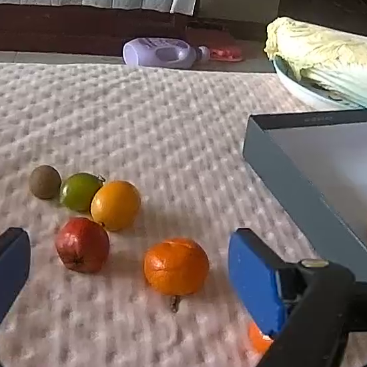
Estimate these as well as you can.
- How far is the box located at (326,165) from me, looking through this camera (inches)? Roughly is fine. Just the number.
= 17
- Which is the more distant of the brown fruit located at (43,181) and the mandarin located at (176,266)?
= brown fruit
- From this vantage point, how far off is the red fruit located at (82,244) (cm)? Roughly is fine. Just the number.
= 30
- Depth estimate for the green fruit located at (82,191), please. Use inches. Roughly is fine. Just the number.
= 14
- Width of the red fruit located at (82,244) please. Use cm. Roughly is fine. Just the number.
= 4
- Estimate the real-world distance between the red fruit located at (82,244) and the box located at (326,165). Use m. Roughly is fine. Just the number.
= 0.26
